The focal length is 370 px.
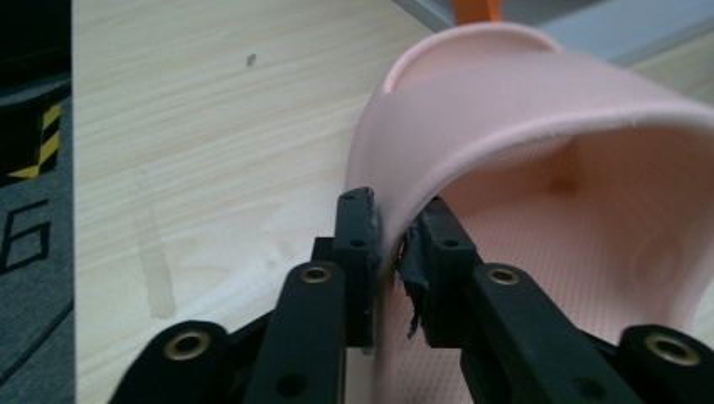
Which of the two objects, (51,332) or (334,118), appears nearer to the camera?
(334,118)

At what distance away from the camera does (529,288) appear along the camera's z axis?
6.8 centimetres

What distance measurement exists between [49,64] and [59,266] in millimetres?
835

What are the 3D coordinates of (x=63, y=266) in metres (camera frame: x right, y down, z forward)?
(-0.711, 0.156, 0.877)

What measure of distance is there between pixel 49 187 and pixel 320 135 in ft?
3.908

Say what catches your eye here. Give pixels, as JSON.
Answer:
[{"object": "strap", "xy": [472, 110]}]

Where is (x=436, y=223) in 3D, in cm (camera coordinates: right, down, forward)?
(1.9, 0.5, 8.5)

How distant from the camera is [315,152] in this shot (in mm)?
189

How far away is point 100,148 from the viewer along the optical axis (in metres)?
0.200

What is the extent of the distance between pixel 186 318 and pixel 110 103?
160 mm

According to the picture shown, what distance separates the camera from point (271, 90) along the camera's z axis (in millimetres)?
223

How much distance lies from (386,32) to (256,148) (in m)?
0.133

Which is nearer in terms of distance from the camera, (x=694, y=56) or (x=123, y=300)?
(x=123, y=300)

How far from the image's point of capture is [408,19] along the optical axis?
267mm

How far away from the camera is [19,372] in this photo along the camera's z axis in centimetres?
74.2

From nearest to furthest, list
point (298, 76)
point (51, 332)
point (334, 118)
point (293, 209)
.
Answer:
point (293, 209)
point (334, 118)
point (298, 76)
point (51, 332)

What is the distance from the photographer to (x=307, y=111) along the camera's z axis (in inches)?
8.23

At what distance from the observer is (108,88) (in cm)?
23.3
